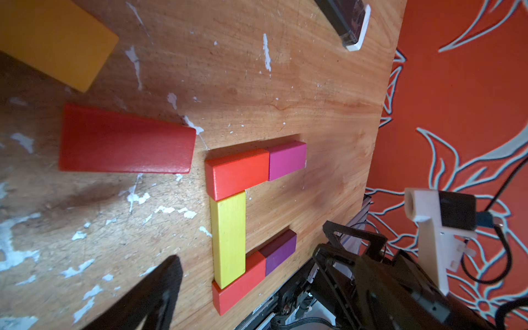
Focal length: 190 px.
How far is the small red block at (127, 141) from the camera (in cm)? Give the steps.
Real span ≈ 2.9 cm
Edge pixels: (125, 171), (130, 114)
Span in the image = sqrt((130 - 125)^2 + (171 - 114)^2) = 57 px
Depth = focal length * real span / span in the image = 190 * 2.9 / 57 = 9.7 cm
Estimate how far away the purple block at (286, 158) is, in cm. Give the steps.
Real span ≈ 3.1 cm
Edge pixels: (282, 144), (290, 172)
Span in the image = sqrt((290 - 282)^2 + (172 - 144)^2) = 29 px
Depth = focal length * real span / span in the image = 190 * 3.1 / 29 = 20.3 cm
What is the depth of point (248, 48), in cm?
14.9
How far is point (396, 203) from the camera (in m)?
0.522
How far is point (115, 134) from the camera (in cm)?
9.3
